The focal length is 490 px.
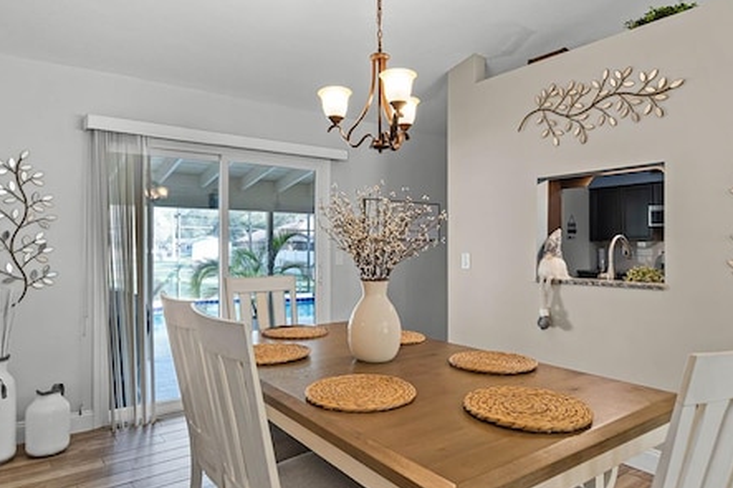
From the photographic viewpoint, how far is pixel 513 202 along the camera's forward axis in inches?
129

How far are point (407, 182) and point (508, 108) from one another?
1.79 m

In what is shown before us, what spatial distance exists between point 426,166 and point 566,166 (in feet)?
7.48

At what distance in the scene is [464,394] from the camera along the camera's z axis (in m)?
1.43

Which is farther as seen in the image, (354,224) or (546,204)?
(546,204)

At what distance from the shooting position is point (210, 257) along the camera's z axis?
371cm

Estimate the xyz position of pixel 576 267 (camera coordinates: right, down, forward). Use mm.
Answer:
(1276, 141, 2990)

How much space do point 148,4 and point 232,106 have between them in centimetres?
117

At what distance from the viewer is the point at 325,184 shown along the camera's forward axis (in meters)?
4.29

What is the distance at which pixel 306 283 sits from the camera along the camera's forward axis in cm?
420

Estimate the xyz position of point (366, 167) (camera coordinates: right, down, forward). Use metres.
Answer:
(0.00, -0.71, 4.59)

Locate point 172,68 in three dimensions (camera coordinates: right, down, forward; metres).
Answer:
(-1.30, -1.18, 3.31)

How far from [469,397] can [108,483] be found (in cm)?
207

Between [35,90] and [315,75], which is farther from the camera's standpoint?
[315,75]

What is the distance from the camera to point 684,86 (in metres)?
2.49

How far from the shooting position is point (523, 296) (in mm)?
3209

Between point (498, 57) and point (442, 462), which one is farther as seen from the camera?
point (498, 57)

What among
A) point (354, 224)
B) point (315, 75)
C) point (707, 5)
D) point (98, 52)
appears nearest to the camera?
point (354, 224)

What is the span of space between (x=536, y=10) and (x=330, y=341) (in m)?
2.40

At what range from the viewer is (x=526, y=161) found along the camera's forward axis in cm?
320

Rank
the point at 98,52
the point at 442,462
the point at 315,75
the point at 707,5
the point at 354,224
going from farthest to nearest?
the point at 315,75, the point at 98,52, the point at 707,5, the point at 354,224, the point at 442,462

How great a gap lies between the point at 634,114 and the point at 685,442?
2.28 meters

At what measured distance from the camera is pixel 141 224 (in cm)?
328
